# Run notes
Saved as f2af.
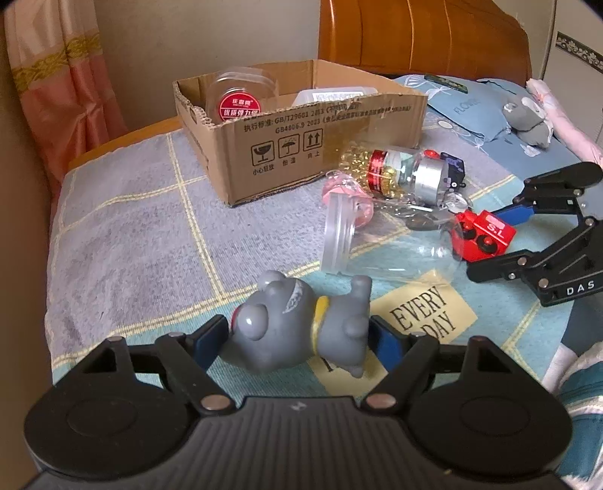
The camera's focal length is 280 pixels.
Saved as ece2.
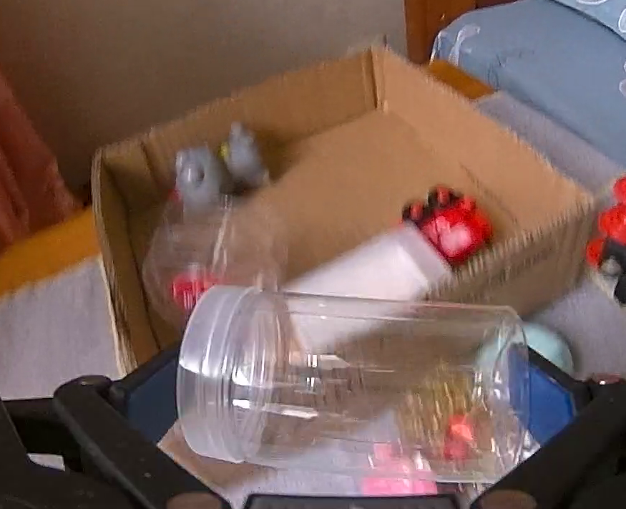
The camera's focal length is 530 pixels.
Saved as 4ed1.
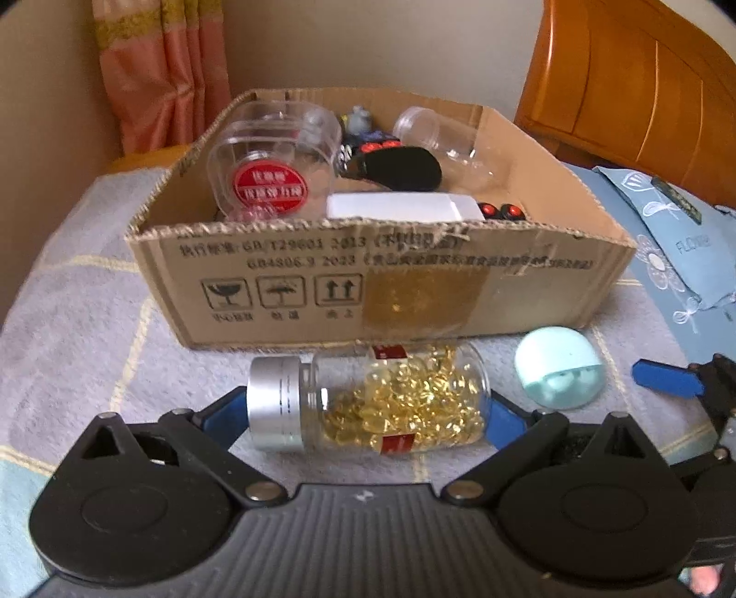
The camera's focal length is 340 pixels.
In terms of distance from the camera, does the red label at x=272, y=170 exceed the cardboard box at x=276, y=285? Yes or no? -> yes
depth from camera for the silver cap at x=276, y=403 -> 118 mm
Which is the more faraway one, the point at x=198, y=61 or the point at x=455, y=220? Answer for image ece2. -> the point at x=198, y=61
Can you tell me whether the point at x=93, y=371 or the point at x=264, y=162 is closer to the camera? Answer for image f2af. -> the point at x=93, y=371
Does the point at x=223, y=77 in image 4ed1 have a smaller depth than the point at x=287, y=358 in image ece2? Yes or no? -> no
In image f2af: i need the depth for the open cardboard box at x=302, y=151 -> 234 mm
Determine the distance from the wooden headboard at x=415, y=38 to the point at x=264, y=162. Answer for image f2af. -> 1054 mm
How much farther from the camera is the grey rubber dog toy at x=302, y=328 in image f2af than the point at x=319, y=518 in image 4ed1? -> 68 mm
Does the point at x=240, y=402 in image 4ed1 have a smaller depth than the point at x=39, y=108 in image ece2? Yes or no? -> yes
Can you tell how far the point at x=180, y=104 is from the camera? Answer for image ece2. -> 963 mm
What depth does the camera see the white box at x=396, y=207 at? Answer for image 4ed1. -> 170 mm
